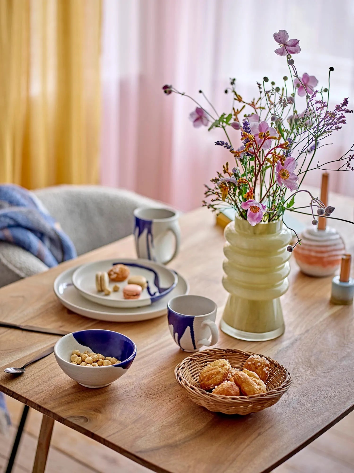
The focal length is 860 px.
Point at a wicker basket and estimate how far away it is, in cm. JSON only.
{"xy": [230, 402], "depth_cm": 129.5}
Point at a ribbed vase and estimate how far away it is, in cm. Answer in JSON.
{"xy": [255, 279], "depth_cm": 154.1}
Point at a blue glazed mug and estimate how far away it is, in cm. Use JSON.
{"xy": [192, 321], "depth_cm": 146.7}
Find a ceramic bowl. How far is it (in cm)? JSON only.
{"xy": [95, 345], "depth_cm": 144.2}
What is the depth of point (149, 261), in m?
1.808
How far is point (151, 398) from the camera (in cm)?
138.1
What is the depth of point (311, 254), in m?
1.816
